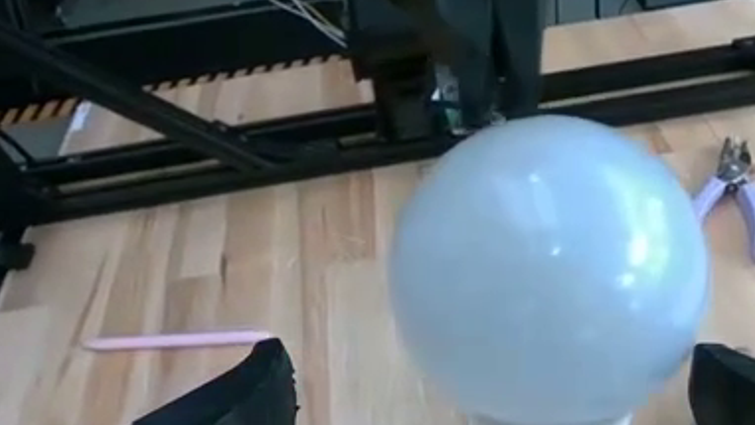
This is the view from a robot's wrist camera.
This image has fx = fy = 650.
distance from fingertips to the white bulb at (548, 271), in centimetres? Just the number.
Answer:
3.1
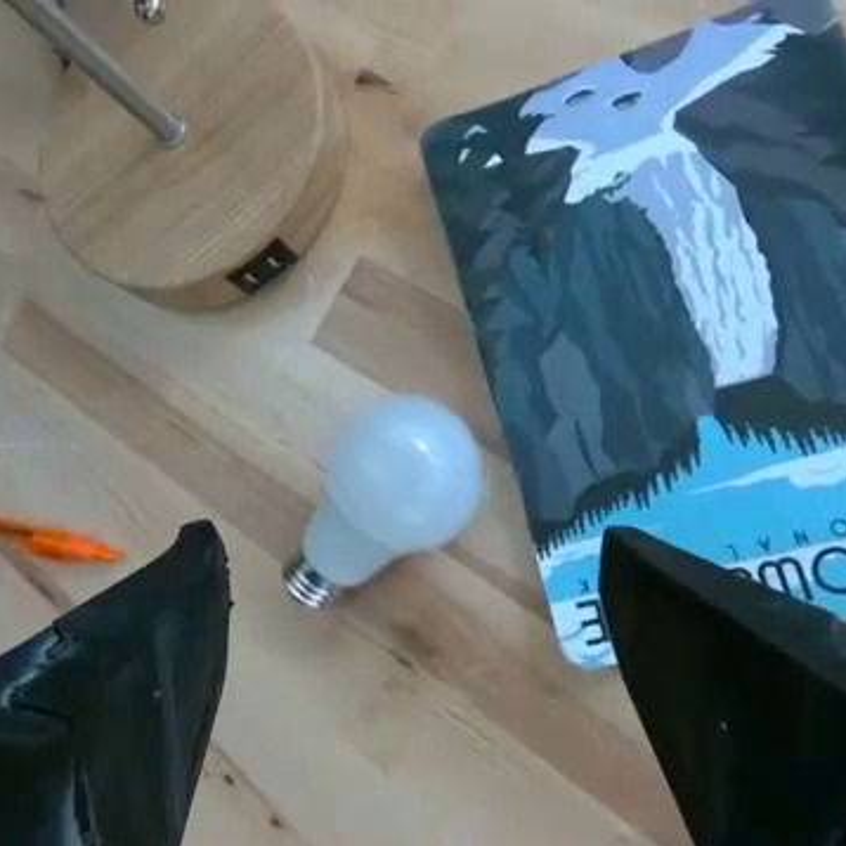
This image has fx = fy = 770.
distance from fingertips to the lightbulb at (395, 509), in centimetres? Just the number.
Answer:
14.8
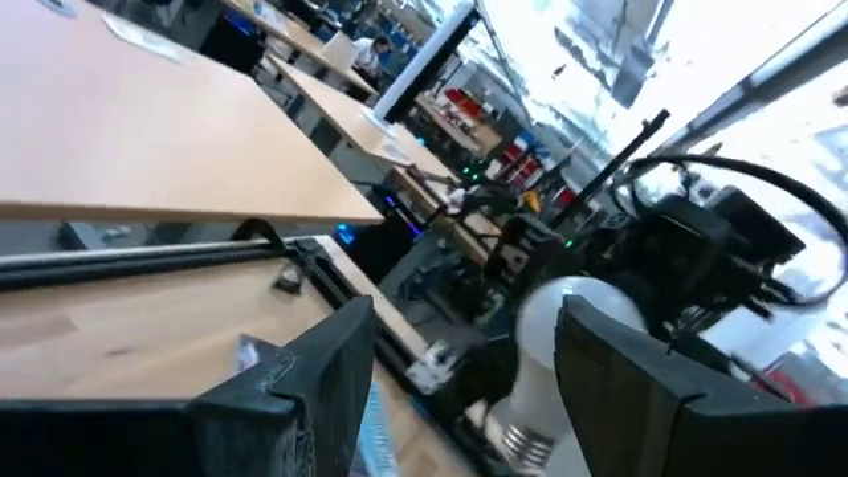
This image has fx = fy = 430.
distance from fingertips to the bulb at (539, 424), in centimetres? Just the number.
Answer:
13.9
